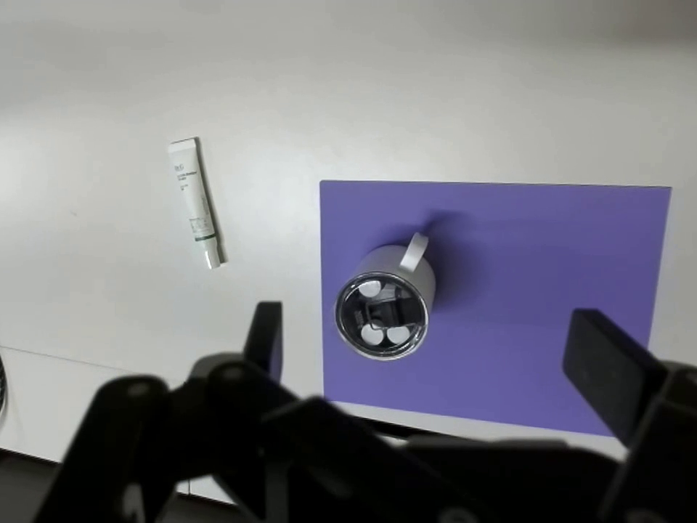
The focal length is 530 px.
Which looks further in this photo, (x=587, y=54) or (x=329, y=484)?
(x=587, y=54)

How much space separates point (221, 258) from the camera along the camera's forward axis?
609mm

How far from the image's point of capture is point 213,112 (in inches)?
22.04

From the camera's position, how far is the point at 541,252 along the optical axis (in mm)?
528

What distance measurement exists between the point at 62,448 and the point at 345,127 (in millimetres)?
621

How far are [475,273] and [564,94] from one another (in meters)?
0.18

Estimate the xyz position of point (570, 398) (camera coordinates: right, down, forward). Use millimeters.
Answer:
(231, 143, 565)

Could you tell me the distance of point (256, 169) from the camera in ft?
1.86

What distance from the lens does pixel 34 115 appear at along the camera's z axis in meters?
0.61

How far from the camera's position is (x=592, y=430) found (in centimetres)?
56.9

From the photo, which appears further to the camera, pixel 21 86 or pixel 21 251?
pixel 21 251

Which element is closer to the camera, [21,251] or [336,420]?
[336,420]

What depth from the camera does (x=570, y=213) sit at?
0.51 m

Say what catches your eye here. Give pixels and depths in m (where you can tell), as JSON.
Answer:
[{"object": "clear round lid", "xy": [361, 313]}, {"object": "mug", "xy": [419, 271], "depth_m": 0.500}]

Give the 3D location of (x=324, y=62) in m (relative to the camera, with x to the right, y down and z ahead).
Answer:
(-0.023, -0.195, 0.521)

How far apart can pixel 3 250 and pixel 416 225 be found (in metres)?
0.54

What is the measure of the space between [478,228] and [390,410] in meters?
0.23

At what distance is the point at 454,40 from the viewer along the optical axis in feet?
1.61
